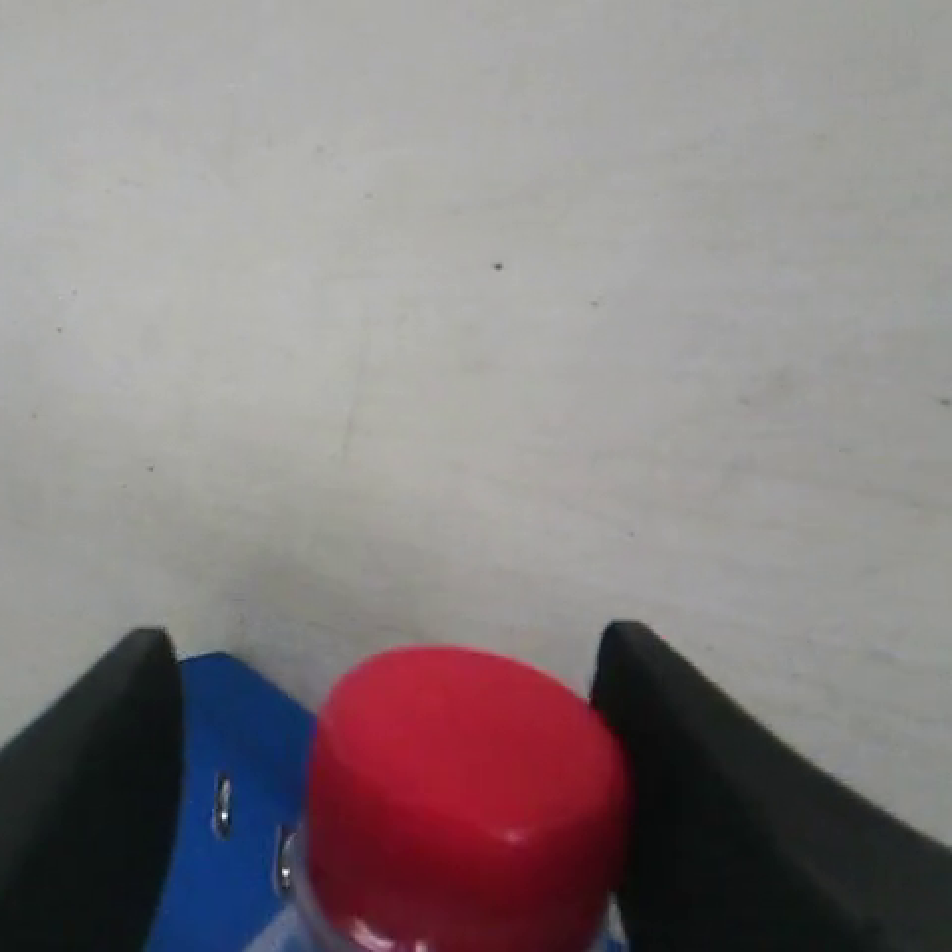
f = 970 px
1. How far left or right should I steer the arm to line up with the red screw cap @ (463, 792)?
Right by 0.8 cm.
